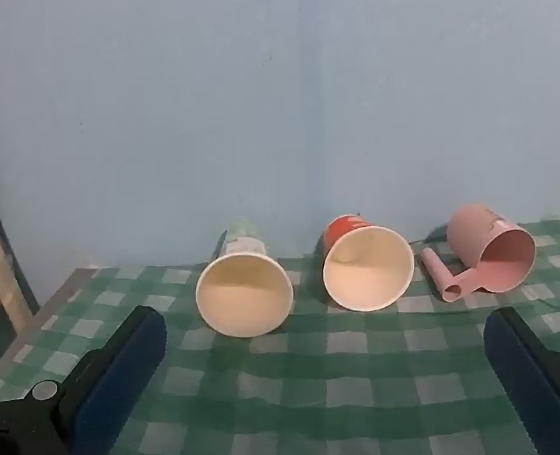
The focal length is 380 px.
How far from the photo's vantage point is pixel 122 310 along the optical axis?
1.320 feet

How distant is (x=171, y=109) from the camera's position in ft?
1.39

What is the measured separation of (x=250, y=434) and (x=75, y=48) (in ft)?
1.51

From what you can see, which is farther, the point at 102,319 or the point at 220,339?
the point at 102,319

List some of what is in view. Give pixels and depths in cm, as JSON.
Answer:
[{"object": "green paper cup", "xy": [246, 285], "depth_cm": 38.6}, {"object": "handle", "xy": [453, 287], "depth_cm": 35.5}, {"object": "red paper cup", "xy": [366, 267], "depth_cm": 39.5}, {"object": "green checked tablecloth", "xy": [326, 400], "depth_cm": 26.6}]

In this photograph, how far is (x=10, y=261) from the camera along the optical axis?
508 mm

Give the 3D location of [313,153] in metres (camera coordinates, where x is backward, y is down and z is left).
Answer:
(-0.439, -0.086, -0.038)

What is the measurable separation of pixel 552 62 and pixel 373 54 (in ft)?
0.83

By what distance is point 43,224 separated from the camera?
490mm

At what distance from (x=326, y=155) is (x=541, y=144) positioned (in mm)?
296

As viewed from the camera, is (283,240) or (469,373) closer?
(469,373)

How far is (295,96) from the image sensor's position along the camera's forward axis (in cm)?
41.4

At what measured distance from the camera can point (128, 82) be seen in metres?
0.41

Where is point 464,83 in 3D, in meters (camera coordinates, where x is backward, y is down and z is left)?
(-0.396, -0.171, -0.218)

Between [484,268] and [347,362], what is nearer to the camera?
[347,362]

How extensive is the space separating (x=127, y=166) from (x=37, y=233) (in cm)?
20.1

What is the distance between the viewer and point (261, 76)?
1.332ft

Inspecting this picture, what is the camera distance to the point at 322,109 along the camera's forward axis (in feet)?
1.37
